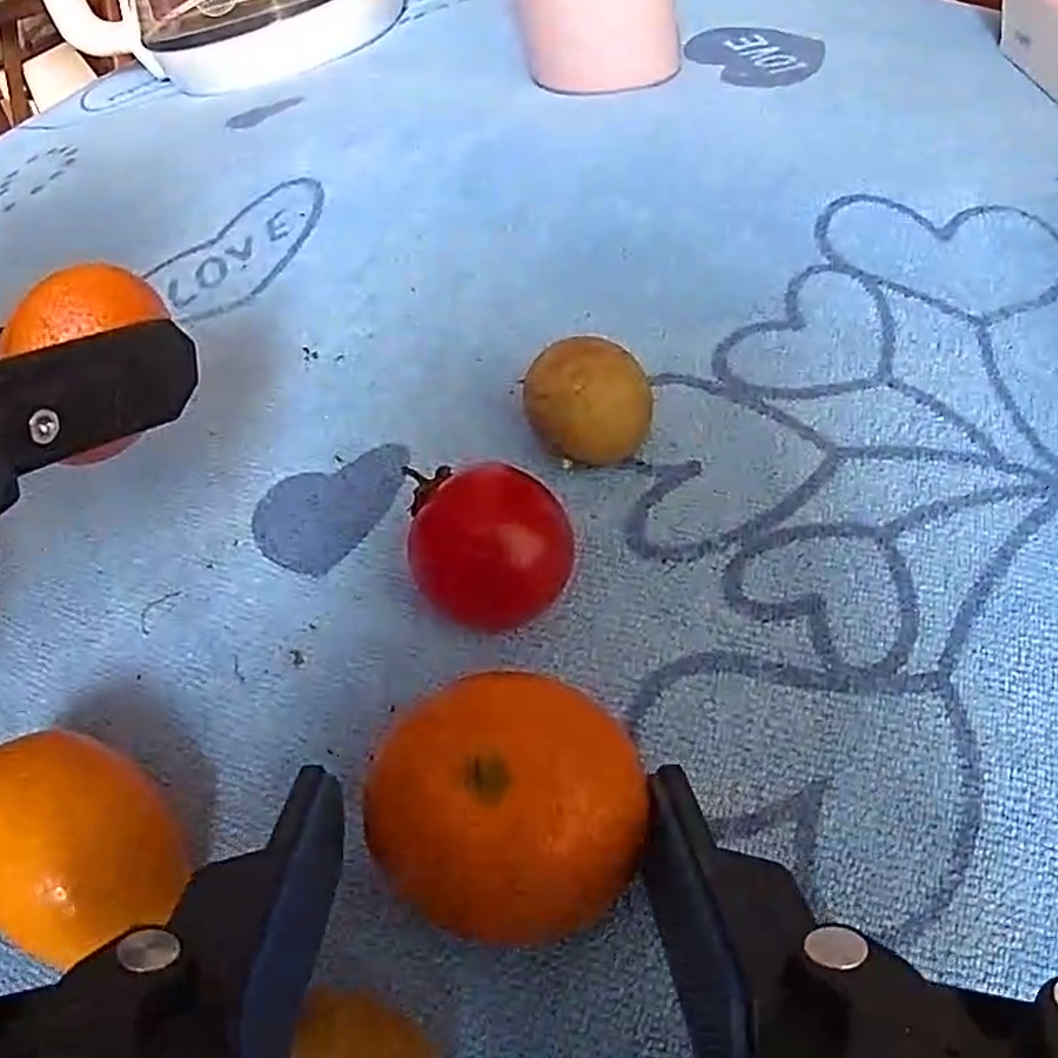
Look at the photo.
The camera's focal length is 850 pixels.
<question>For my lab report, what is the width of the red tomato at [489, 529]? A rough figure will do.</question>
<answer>About 3 centimetres.</answer>
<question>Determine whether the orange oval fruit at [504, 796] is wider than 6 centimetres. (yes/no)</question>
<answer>No.</answer>
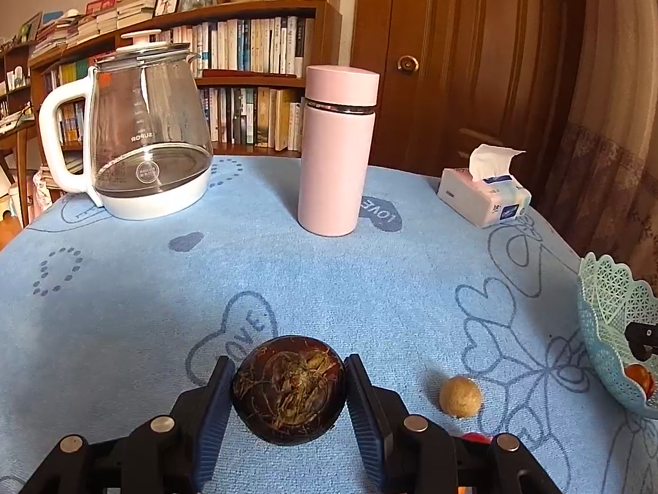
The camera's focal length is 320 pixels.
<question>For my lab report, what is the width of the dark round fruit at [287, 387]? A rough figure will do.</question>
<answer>About 4 centimetres.</answer>
